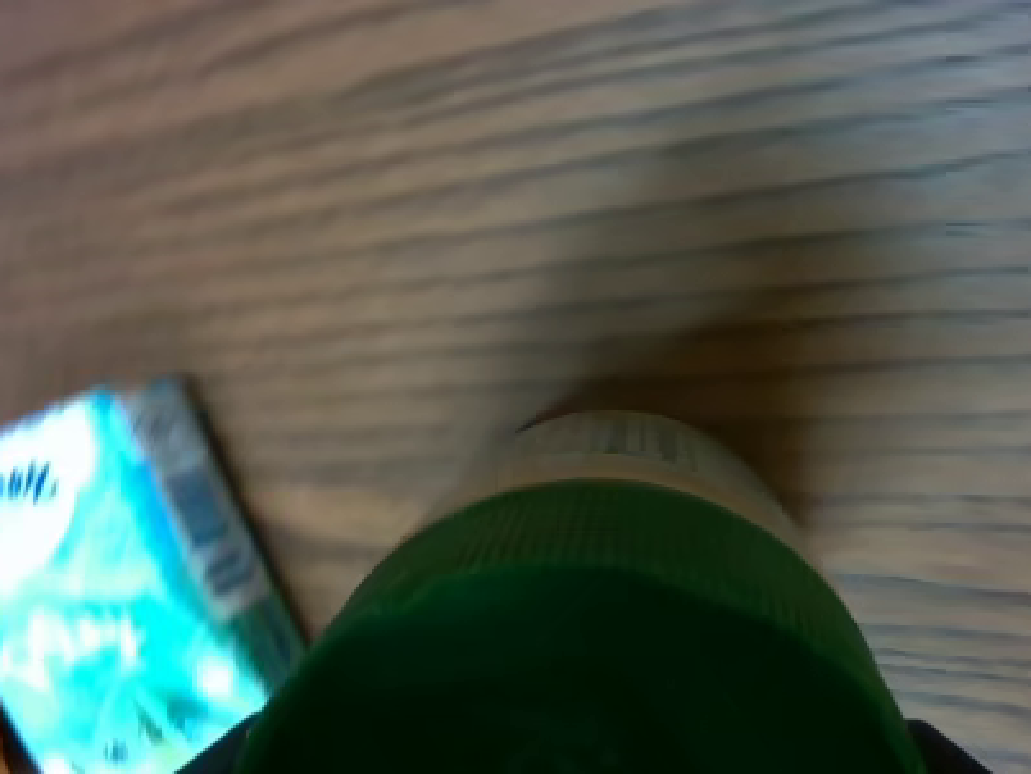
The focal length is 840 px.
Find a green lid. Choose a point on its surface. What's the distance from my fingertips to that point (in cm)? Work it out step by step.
Where the fingertips would meet: pixel (608, 763), depth ≈ 9.5 cm
Green lid: pixel (580, 734), depth ≈ 6.7 cm
Ahead = object depth − fingertip depth = 6.7 − 9.5 = -2.8 cm
Right of the fingertips ≈ -0.2 cm
Down from the fingertips ≈ -1.3 cm
Total distance = √(ahead² + right² + down²) = √((-2.8)² + (-0.2)² + (-1.3)²) = 3.1 cm
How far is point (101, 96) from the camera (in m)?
0.16
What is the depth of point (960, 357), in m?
0.14
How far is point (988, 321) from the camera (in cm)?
13.6
